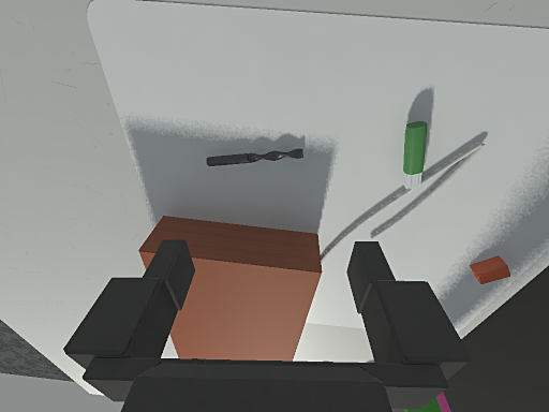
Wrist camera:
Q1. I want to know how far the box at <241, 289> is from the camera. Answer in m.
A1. ~0.242m.

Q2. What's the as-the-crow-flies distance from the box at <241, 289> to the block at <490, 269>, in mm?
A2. ~266mm.

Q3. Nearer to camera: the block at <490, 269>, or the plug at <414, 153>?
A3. The plug.

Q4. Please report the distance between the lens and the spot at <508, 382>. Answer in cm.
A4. ~58.7cm.

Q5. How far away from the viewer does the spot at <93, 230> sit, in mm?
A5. ~284mm.

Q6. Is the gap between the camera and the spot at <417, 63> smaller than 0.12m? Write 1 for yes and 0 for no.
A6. 0

